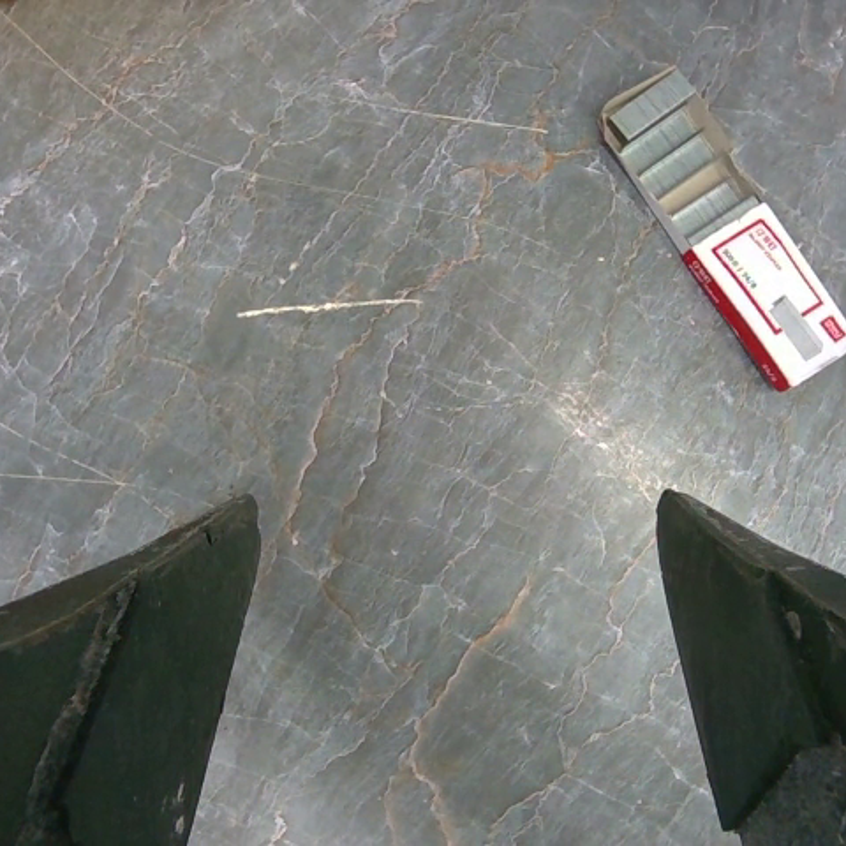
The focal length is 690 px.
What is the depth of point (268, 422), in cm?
25.9
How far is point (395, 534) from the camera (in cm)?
26.1
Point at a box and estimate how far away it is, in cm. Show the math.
Pixel: (660, 131)
Endpoints: (634, 89), (818, 371)
Size in the image = sqrt((818 - 634)**2 + (371 - 89)**2) = 337 px
Physical size ~ 13.5 cm
Depth = focal length * physical size / size in the image = 690 * 13.5 / 337 = 27.6 cm
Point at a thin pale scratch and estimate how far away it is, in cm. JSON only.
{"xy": [371, 304], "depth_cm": 26.8}
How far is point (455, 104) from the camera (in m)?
0.28
